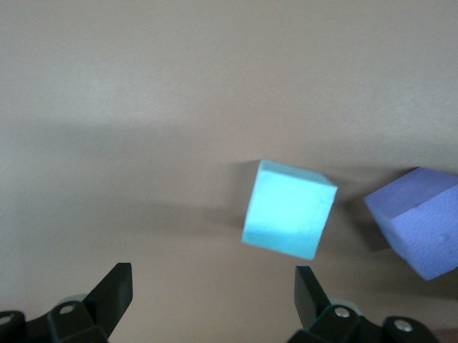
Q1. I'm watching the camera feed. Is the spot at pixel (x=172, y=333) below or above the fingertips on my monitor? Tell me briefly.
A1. The spot at pixel (x=172, y=333) appears below the fingertips in the 2D image.

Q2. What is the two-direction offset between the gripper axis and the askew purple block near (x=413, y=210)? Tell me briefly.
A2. Move the gripper 14.3 centimeters right and 3.3 centimeters up.

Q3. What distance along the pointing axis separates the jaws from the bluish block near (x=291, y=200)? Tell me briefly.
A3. About 4.9 centimeters.

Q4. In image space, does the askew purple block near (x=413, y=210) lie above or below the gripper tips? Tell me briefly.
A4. The askew purple block near (x=413, y=210) appears above the gripper tips in the photo.

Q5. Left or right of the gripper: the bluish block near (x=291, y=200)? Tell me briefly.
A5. right

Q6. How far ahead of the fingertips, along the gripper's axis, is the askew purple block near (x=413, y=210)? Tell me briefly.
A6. About 3.9 centimeters along the axis.

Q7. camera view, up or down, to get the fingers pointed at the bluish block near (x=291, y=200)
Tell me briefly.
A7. Up in the wrist-cam view.

